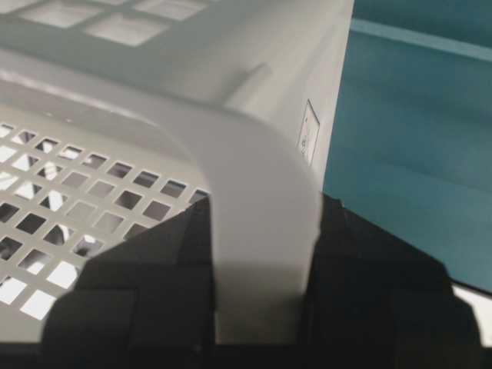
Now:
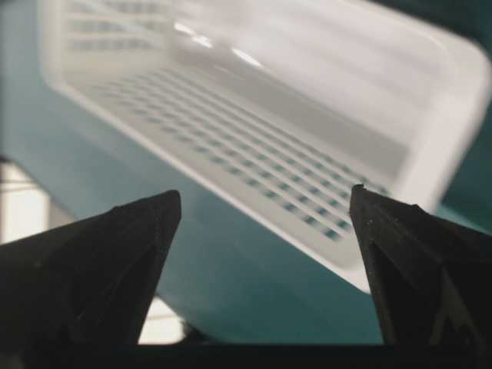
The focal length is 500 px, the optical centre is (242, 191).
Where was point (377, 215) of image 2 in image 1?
on the gripper
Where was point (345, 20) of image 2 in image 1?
out of view
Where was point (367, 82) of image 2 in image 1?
out of view
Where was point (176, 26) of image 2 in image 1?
out of view
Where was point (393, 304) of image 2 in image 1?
on the gripper
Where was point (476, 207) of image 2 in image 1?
[471, 24]
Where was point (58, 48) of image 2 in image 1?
out of view
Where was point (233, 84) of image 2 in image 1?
out of view
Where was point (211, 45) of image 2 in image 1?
out of view
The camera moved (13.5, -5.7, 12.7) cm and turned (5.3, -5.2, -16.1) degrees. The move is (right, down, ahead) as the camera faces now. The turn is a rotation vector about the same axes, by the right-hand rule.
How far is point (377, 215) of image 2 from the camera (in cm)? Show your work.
In image 1: it moves with the camera, so can't triangulate
Depth by eye ≈ 12.9 cm
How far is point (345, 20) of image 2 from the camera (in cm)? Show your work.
In image 1: out of view, so can't triangulate
Depth by eye ≈ 36.5 cm
